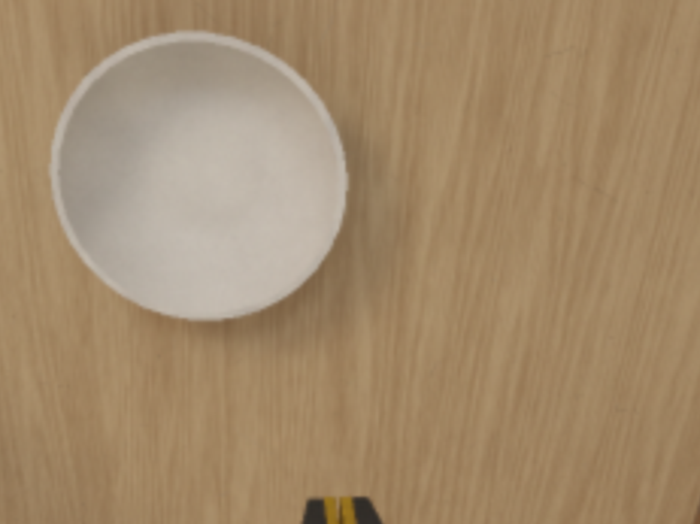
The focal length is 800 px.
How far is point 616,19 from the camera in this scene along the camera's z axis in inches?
12.48

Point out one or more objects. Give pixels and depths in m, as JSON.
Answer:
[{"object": "bowl", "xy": [198, 177], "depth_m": 0.326}]

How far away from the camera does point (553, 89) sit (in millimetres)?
325

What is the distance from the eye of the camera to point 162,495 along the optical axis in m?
0.393

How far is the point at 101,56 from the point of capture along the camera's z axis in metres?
0.308
